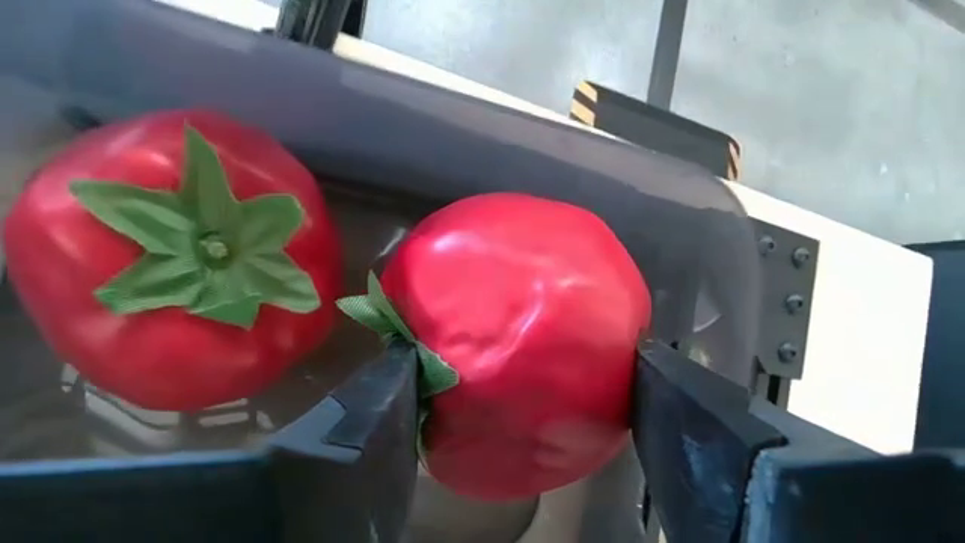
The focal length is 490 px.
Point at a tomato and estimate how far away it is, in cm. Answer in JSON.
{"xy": [514, 294], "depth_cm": 9.4}
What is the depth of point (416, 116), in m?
0.163
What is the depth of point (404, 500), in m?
0.087
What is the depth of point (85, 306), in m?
0.091
